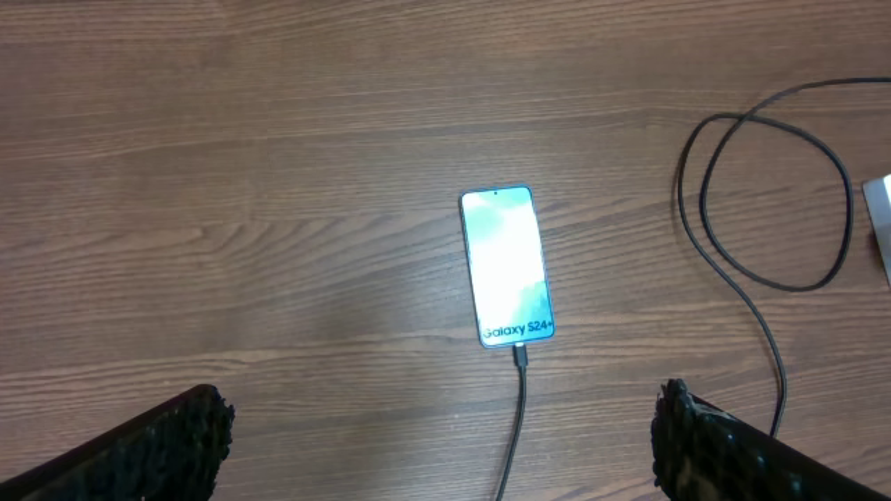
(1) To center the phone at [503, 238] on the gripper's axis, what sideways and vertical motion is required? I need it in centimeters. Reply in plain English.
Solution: The alignment correction needed for the phone at [503, 238] in the gripper frame is 5.7 cm right and 11.9 cm down.
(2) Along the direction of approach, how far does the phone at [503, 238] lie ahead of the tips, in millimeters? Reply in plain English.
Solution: The approach depth from the fingertips to the phone at [503, 238] is about 349 mm.
